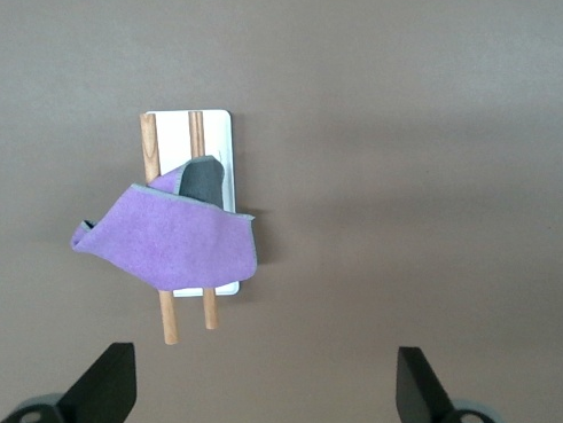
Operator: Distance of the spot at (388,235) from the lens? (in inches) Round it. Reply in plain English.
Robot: The camera sees the spot at (388,235) at a depth of 23 in.
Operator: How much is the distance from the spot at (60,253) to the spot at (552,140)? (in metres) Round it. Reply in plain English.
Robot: From the spot at (60,253) to the spot at (552,140) it is 0.66 m.
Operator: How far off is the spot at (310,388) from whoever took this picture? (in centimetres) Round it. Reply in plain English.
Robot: The distance from the camera to the spot at (310,388) is 64 cm.
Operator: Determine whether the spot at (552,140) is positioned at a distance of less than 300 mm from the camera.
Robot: No.
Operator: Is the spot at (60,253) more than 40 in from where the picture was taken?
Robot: No.
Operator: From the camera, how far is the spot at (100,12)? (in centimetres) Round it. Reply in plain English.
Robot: Seen from the camera, the spot at (100,12) lies at a depth of 52 cm.
